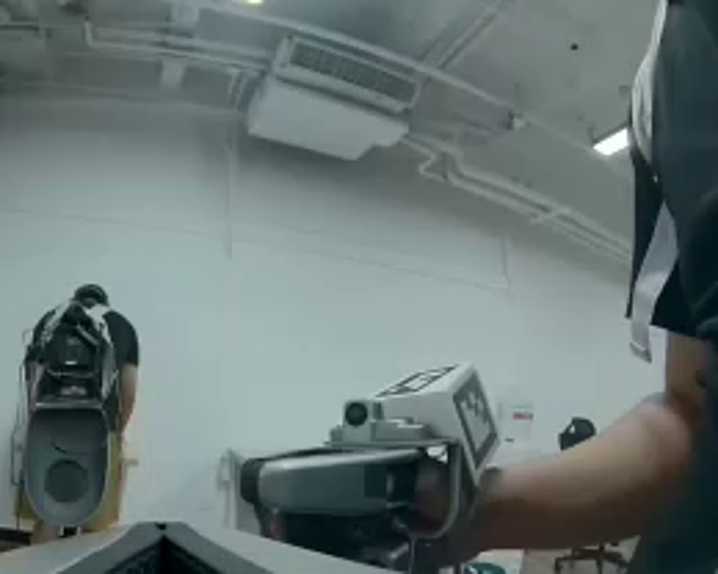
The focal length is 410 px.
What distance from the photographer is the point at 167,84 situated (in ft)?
8.39

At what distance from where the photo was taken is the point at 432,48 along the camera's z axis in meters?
2.67

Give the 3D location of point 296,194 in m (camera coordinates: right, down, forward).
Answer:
(-0.419, -0.671, 3.046)

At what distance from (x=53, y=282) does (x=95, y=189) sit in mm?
694

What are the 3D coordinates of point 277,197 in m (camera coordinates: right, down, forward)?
(-0.545, -0.643, 2.957)

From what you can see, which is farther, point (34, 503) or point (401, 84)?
point (401, 84)

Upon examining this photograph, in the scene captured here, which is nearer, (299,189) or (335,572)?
(335,572)

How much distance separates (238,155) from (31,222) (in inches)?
59.79

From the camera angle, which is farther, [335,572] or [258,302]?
[258,302]

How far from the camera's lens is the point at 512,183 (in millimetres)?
3686

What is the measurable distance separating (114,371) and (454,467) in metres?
1.47

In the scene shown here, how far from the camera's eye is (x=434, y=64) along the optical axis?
8.762ft

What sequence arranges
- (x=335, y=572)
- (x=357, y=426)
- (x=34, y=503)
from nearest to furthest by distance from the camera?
(x=335, y=572) < (x=357, y=426) < (x=34, y=503)

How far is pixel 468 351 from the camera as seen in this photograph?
3599 mm

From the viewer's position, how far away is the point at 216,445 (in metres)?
2.34

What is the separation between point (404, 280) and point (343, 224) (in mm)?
628

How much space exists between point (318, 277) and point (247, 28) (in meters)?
1.68

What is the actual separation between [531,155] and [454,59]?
4.290 ft

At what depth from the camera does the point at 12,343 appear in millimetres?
1781

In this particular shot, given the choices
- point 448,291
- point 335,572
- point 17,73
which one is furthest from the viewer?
point 448,291

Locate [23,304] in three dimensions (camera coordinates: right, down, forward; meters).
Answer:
(-1.890, 0.085, 1.862)

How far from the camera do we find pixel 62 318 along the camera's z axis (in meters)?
1.29

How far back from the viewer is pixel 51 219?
6.751 feet
